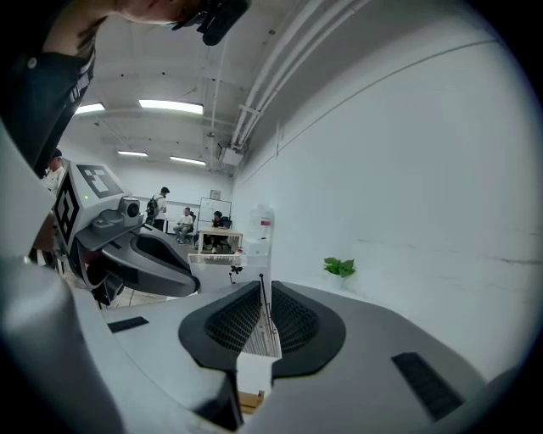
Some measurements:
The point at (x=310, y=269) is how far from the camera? 0.85 metres.
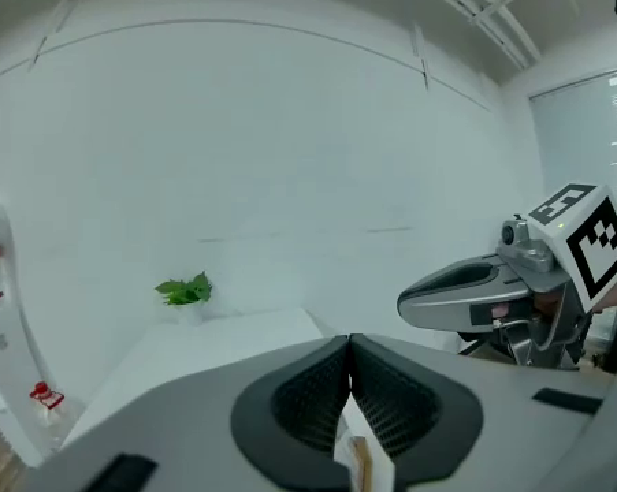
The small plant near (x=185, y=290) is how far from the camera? 0.63 metres.
